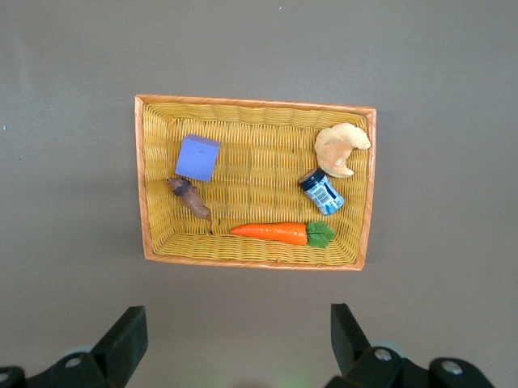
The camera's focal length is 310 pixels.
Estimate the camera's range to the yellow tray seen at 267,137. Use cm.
about 57.3 cm
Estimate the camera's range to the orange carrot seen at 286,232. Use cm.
about 58.2 cm
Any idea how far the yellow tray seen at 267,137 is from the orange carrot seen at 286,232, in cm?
about 17.8 cm
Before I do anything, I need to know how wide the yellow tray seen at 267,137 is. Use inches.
about 15.6 in
